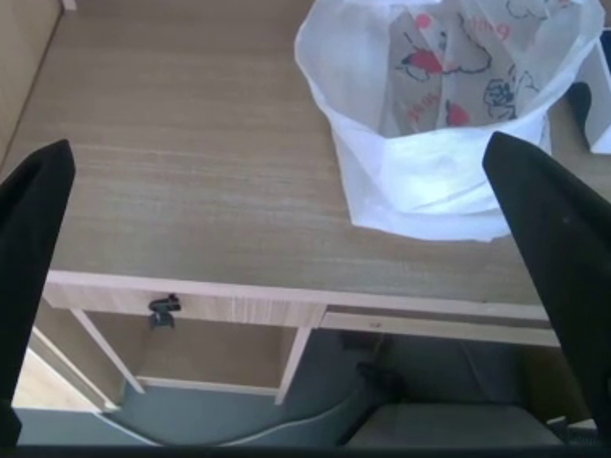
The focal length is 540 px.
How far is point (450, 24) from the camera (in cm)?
58.4
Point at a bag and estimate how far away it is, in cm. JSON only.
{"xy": [447, 37], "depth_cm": 58.0}
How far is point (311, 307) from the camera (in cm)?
51.0
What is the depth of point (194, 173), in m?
0.497
